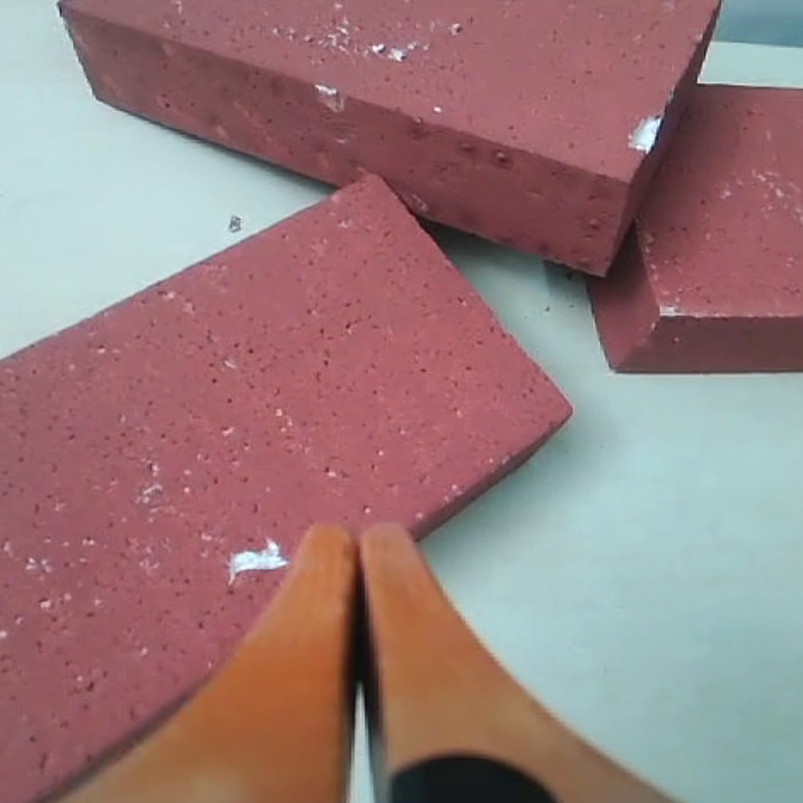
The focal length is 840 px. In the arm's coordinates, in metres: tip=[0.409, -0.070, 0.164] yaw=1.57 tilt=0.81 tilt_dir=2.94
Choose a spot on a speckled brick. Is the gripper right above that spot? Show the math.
Speckled brick: pixel (23, 541)
Where the gripper would land: (258, 671)
Error right in the image ~ -0.069 m
Error up in the image ~ 0.035 m
Image right, in the arm's axes = (cos(yaw), sin(yaw)) = (cos(1.57), sin(1.57)) = (0.001, 1.000)
Image up, in the arm's axes = (-sin(yaw), cos(yaw)) = (-1.000, 0.001)
Move = error right * image right + error up * image up = -0.069 * (0.001, 1.000) + 0.035 * (-1.000, 0.001) = (-0.035, -0.069) m
Target = tip + move = (0.409, -0.070) + (-0.035, -0.069) = (0.374, -0.139) m
Length of the move = sqrt((-0.035)**2 + (-0.069)**2) = 0.077 m
Lined up (within 0.02 m)? 0.077 >= 0.02, so no
